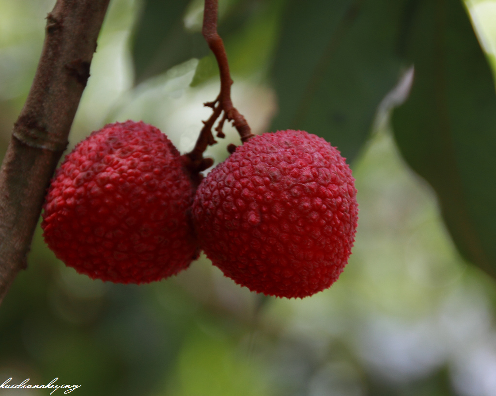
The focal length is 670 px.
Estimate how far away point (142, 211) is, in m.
0.135
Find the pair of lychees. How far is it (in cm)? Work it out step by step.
Position in the image: (215, 214)
Endpoints: (46, 202), (356, 217)
Span in the image = √((356 - 46)² + (217 - 202)²) = 310 px
True span ≈ 6.3 cm
Distance from the camera = focal length × true span / span in the image = 670 × 6.3 / 310 = 13.6 cm
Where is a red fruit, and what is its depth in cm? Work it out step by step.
Position in the image: (279, 214)
Endpoints: (250, 289), (310, 134)
Span in the image = √((310 - 250)² + (289 - 134)²) = 166 px
True span ≈ 3.3 cm
Distance from the camera = focal length × true span / span in the image = 670 × 3.3 / 166 = 13.3 cm
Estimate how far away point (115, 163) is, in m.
0.136
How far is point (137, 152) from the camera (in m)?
0.138
